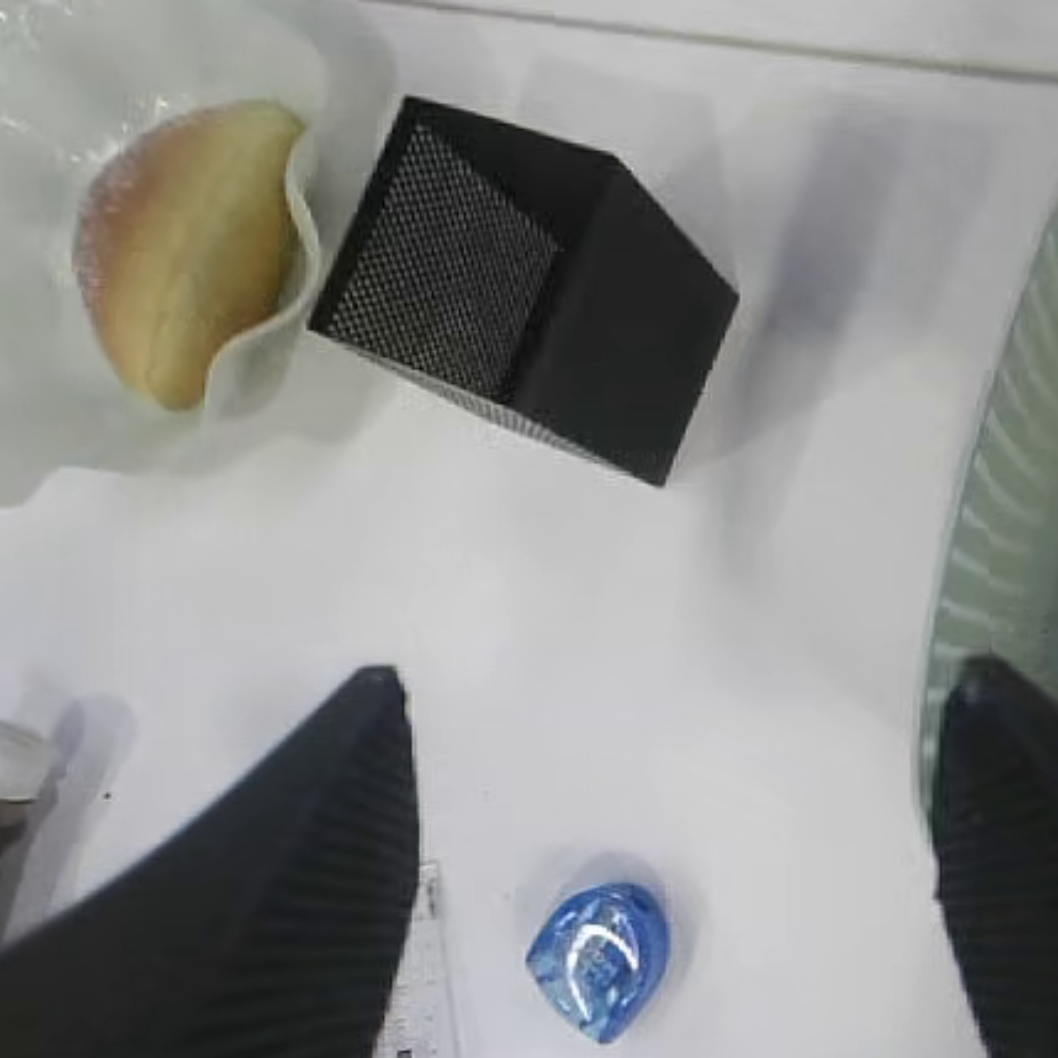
<question>I'm curious how long the bread is.</question>
<answer>The maximum extent of the bread is roughly 4.2 inches.</answer>
